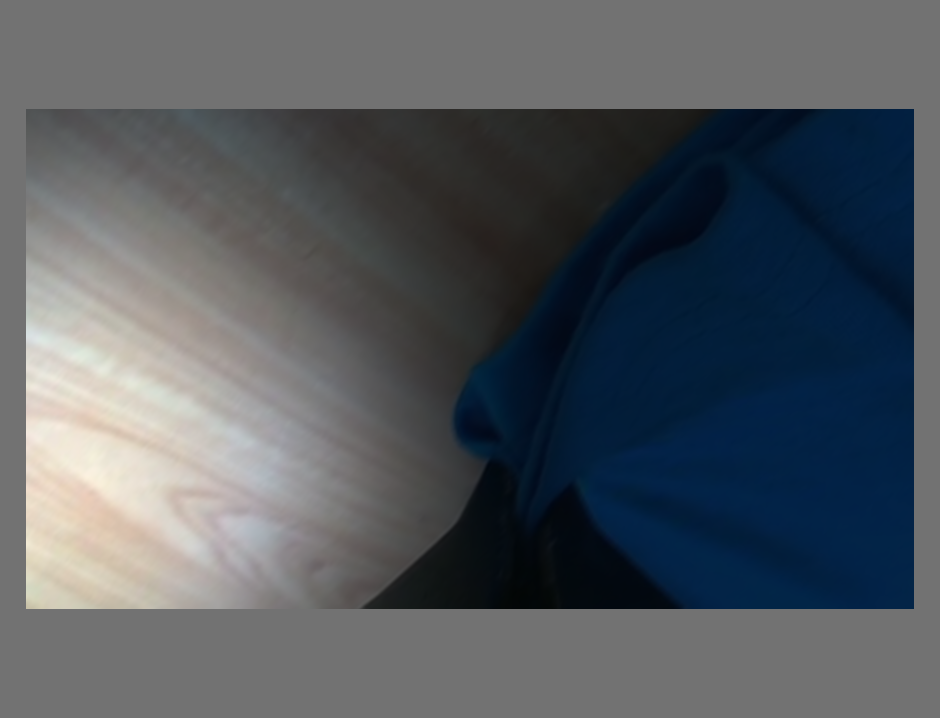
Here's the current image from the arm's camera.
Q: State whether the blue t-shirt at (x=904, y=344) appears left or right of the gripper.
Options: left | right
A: right
